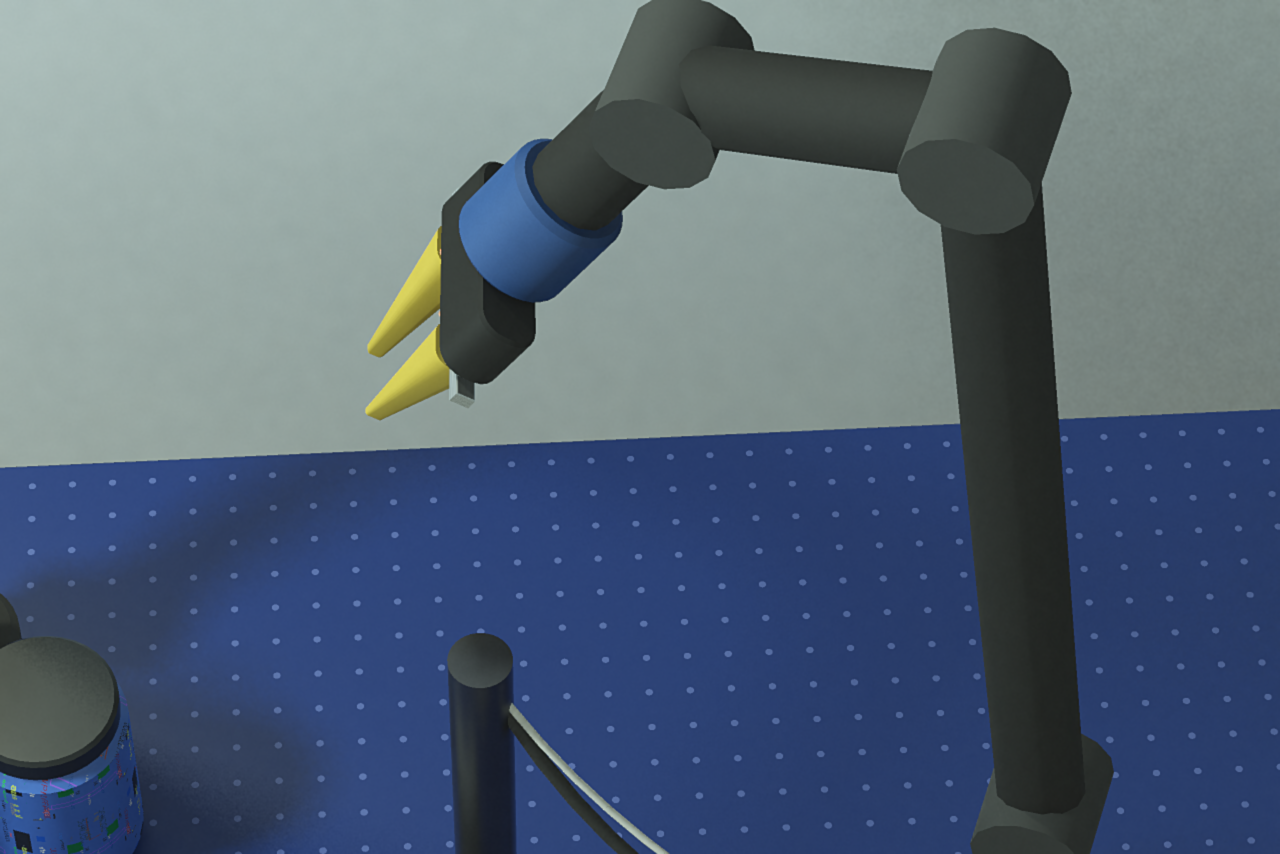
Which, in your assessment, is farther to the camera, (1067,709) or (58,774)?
(58,774)

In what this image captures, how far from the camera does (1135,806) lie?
2.239 m

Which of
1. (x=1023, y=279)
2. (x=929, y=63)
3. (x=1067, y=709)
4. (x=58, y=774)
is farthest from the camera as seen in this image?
(x=929, y=63)

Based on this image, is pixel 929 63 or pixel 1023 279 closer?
pixel 1023 279

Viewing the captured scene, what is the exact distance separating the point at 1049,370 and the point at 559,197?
8.30 inches

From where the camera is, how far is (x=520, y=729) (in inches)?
76.01

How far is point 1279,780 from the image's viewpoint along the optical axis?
2249mm

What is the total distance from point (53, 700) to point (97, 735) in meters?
0.029

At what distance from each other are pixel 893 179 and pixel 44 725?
77.6 cm

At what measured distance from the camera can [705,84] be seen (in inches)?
69.18

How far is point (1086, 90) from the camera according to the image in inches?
104.00

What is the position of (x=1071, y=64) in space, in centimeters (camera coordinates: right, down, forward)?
(25.1, -21.1, 262.2)

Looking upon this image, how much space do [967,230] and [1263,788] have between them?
0.643m

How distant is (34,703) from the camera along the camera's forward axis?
2.127m

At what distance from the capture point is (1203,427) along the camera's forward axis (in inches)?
93.62

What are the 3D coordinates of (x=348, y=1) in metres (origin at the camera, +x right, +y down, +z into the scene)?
(-0.164, -0.240, 2.536)

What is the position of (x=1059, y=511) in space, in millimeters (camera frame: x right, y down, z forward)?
(172, 35, 1850)

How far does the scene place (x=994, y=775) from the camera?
2.037 m

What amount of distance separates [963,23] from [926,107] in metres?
0.926

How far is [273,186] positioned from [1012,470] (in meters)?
0.942

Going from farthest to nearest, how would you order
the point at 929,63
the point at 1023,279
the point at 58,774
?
1. the point at 929,63
2. the point at 58,774
3. the point at 1023,279

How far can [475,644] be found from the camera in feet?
6.258

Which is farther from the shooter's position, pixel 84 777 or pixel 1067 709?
pixel 84 777
